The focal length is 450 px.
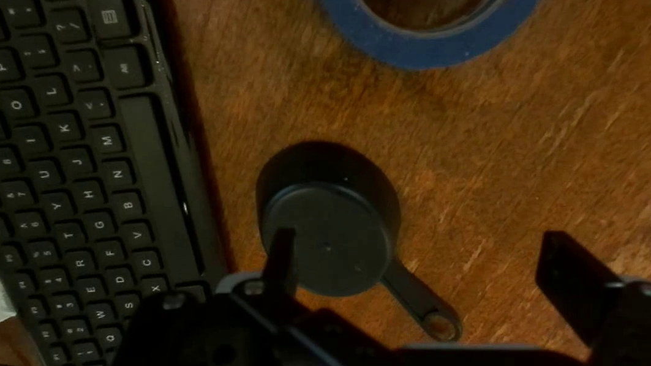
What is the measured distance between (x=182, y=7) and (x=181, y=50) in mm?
21

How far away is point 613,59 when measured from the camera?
230 mm

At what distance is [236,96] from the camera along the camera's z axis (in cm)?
24.6

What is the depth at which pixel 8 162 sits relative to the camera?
9.53 inches

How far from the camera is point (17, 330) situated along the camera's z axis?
318 millimetres

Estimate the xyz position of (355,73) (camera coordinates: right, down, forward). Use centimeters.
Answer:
(1.6, -5.8, 23.9)

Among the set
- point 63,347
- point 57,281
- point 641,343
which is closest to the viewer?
point 641,343

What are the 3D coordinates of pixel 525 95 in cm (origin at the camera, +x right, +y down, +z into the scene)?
(10.6, -4.6, 23.9)

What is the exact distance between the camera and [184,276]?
0.899ft

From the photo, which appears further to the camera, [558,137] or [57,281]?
[57,281]

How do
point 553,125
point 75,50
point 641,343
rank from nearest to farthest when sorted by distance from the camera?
point 641,343 → point 75,50 → point 553,125

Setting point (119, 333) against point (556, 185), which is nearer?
point (556, 185)

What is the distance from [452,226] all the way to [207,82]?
16.4cm

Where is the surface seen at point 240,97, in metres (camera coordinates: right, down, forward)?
(-0.046, -0.046, 0.246)

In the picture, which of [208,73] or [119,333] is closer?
[208,73]

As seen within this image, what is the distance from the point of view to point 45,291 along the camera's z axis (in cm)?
27.7

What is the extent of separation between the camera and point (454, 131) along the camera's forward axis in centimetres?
24.9

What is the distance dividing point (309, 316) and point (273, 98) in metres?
0.169

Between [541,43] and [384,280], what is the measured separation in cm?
16.2

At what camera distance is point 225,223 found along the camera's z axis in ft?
0.910

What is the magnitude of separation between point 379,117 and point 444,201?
6.5 cm

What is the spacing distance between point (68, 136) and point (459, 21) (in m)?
0.209

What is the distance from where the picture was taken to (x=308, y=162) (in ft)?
0.771
